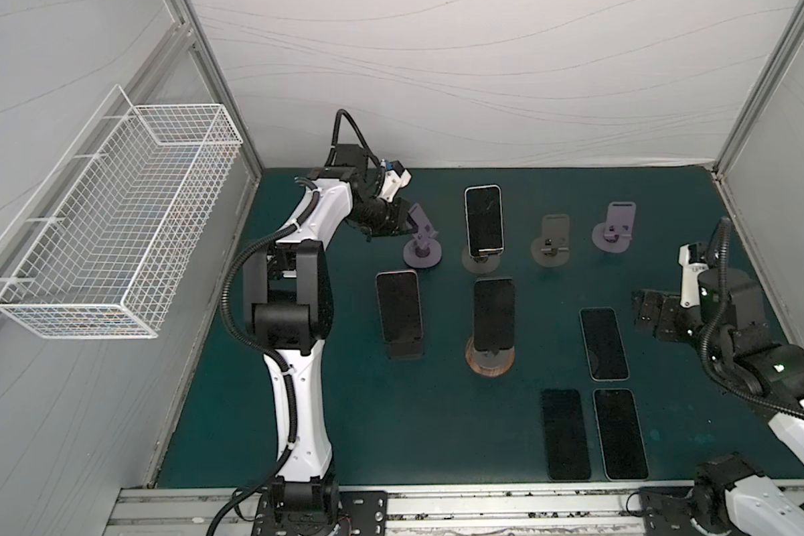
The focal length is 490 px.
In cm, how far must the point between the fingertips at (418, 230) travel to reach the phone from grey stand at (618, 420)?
51.0
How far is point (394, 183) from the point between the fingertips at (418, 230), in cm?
11.3
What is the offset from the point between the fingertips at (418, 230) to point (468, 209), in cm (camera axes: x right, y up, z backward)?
10.3, 4.4, 2.2
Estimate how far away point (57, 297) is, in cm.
62.9
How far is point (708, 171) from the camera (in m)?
1.27
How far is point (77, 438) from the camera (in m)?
0.69
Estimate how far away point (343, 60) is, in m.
1.04
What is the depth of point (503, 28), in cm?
97.9
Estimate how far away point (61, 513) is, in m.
0.66
